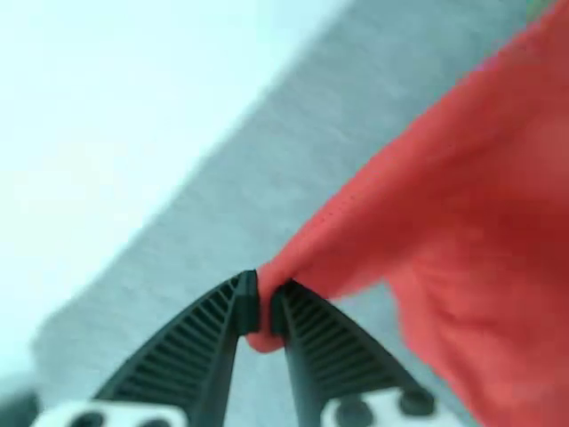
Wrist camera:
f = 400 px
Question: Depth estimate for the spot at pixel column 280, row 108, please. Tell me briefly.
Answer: Roughly 42 cm.

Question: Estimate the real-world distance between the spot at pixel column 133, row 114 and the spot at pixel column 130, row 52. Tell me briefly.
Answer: Estimated: 6 cm.

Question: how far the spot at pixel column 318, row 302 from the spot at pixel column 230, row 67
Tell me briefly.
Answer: 35 cm or so.

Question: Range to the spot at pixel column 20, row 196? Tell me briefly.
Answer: Approximately 40 cm.

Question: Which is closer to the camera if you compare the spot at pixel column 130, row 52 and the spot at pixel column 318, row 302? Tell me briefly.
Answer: the spot at pixel column 318, row 302

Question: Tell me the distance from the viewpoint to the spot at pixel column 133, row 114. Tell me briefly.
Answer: 39 cm from the camera.

